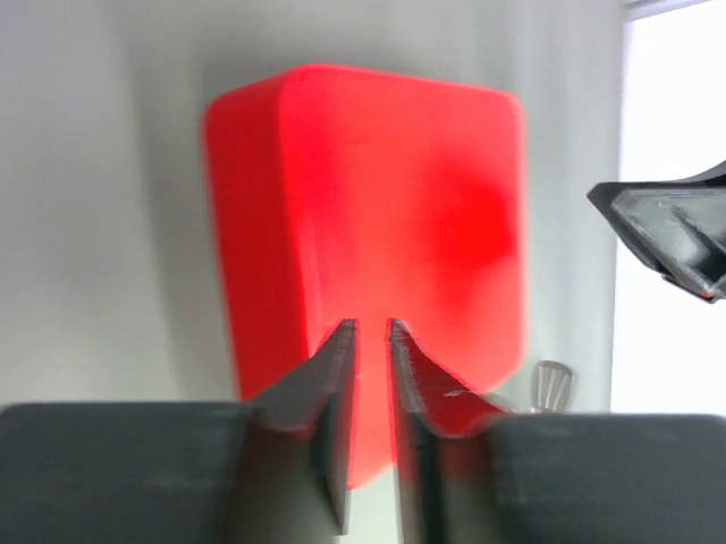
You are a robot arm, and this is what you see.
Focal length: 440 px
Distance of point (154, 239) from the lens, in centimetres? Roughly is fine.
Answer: 19 cm, roughly.
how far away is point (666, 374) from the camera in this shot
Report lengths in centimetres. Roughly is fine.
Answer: I'd say 71 cm.
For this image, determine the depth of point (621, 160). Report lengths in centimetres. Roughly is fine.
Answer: 63 cm, roughly.
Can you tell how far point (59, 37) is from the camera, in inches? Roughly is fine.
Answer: It's about 6 in away.
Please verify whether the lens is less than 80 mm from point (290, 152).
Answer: no
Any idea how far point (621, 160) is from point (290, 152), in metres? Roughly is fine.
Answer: Best guess: 0.61 m.
